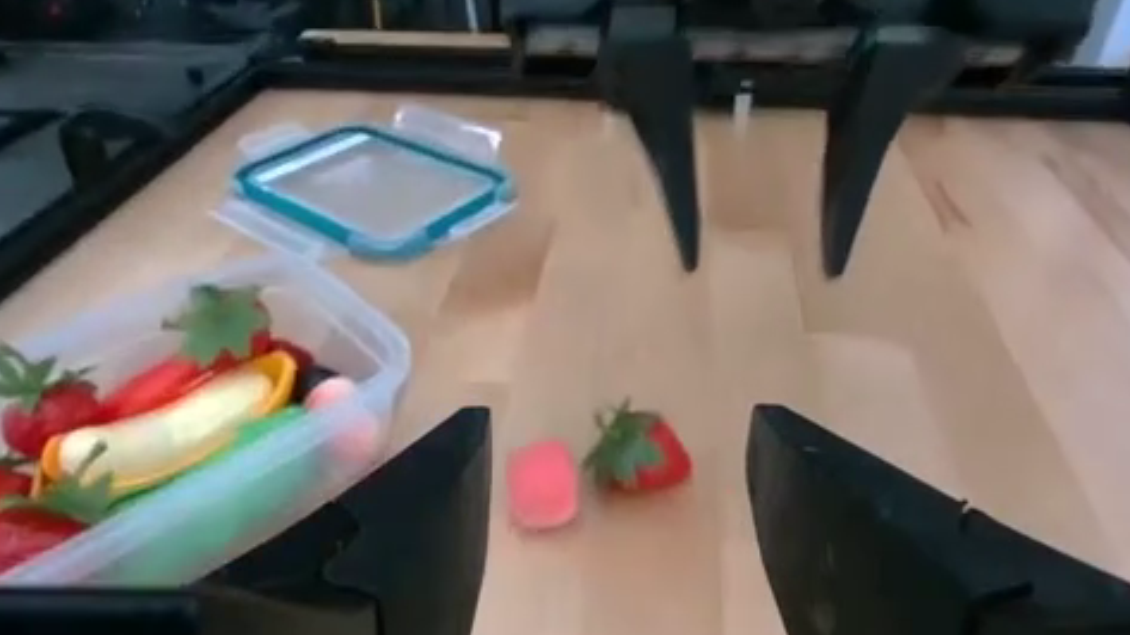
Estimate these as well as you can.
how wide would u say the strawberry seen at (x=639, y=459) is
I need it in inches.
1.4

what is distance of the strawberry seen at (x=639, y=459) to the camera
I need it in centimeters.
28.8

